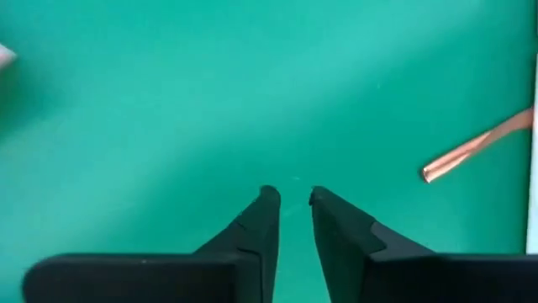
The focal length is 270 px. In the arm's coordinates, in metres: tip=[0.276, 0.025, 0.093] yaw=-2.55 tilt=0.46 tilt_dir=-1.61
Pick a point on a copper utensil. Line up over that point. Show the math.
Copper utensil: pixel (519, 122)
Spot straight below the gripper: (248, 182)
Offset right in the image ≈ 0.271 m
Offset up in the image ≈ 0.052 m
Image right, in the arm's axes = (cos(yaw), sin(yaw)) = (cos(-2.55), sin(-2.55)) = (-0.830, -0.558)
Image up, in the arm's axes = (-sin(yaw), cos(yaw)) = (0.558, -0.830)
Move = offset right · image right + offset up · image up = 0.271 · (-0.830, -0.558) + 0.052 · (0.558, -0.830) = (-0.196, -0.194) m
Goal = tip + move = (0.276, 0.025) + (-0.196, -0.194) = (0.080, -0.169) m
Distance to move = √((-0.196)² + (-0.194)²) = 0.276 m
Lined up to begin with (within 0.02 m)? 0.276 ≥ 0.02, so no
